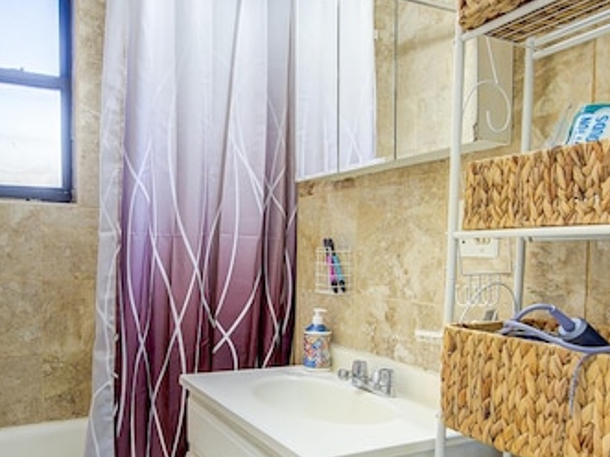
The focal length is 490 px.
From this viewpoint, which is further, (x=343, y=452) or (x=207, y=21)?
(x=207, y=21)

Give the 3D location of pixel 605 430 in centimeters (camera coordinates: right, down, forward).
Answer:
(35, 25, 64)

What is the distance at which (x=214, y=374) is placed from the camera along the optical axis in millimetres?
1318

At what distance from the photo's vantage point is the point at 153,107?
5.08 feet

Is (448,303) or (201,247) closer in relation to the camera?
(448,303)

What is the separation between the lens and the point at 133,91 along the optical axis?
154 centimetres

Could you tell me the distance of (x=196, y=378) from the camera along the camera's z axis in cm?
127

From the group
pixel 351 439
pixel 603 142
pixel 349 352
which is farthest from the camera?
pixel 349 352

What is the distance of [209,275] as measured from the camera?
1.62 metres

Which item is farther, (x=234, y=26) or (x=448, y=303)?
(x=234, y=26)

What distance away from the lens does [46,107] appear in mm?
1950

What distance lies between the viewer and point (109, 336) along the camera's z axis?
58.0 inches

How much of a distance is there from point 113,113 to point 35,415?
1.24 meters

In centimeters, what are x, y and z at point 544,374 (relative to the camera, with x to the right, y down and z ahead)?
(32, 20, 71)

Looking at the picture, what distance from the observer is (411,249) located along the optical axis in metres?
1.27

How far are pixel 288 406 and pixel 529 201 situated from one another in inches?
32.1

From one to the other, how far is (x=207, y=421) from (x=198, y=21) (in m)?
1.25

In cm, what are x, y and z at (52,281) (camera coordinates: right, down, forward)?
(-102, 21, 183)

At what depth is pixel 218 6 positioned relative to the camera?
1.69 m

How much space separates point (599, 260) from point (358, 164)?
63 centimetres

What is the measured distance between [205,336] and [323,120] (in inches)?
31.6

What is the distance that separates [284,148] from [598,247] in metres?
1.03

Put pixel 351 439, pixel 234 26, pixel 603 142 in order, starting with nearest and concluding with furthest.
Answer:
1. pixel 603 142
2. pixel 351 439
3. pixel 234 26
